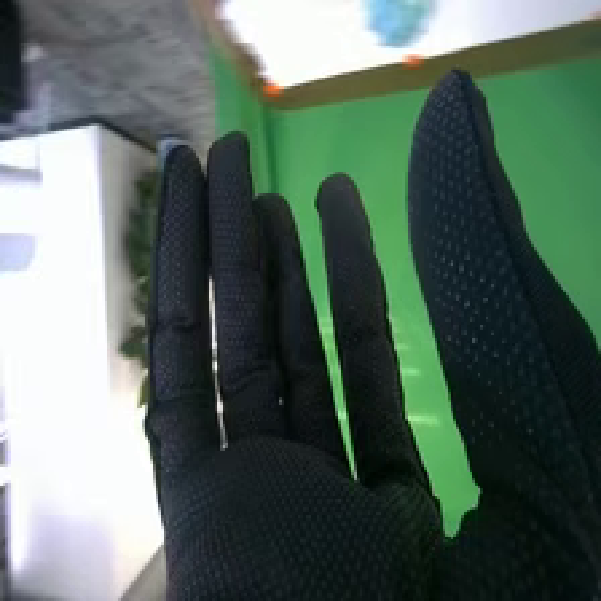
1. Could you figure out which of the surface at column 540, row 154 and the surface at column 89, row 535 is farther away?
surface at column 89, row 535
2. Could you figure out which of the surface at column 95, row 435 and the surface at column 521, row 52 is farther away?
surface at column 95, row 435
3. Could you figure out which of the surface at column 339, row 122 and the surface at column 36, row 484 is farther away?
surface at column 36, row 484
